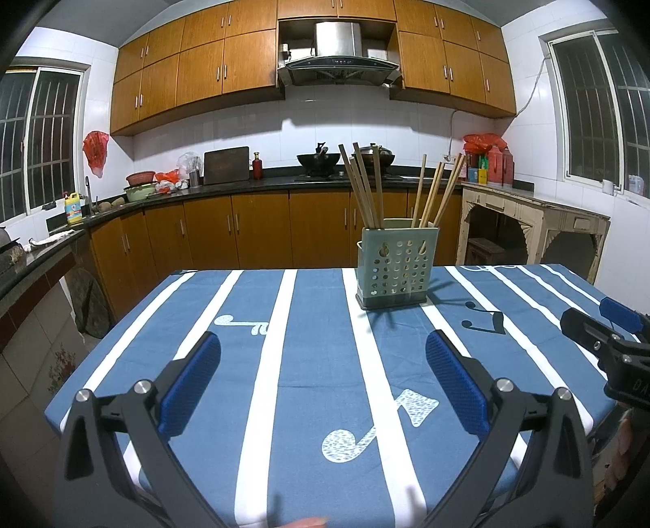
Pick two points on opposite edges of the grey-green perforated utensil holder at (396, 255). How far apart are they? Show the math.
Real size ≈ 15.6 cm
Edge pixels: (393, 306), (399, 218)
Apparent size = sqrt((399 - 393)^2 + (306 - 218)^2) = 88 px
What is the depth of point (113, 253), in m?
1.168
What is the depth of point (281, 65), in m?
1.407
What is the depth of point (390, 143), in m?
1.871
